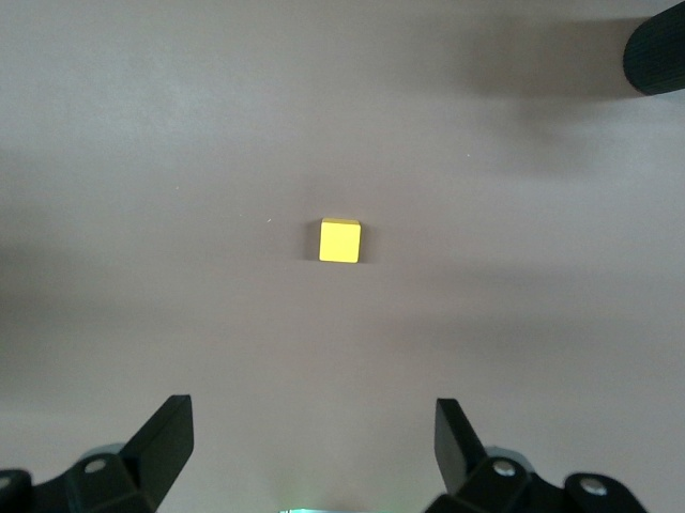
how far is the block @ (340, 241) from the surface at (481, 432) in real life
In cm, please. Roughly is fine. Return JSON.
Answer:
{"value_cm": 38}
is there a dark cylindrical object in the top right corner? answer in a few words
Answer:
Yes, partly in view.
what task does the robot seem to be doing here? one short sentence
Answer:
The gripper seems to be lining up to pick up a small yellow block.
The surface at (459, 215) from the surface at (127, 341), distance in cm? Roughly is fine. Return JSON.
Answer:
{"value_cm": 51}
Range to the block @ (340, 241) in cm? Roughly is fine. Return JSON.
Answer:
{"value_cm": 54}
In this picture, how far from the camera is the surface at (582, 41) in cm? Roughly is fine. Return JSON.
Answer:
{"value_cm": 53}
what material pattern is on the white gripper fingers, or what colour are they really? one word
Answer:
Black
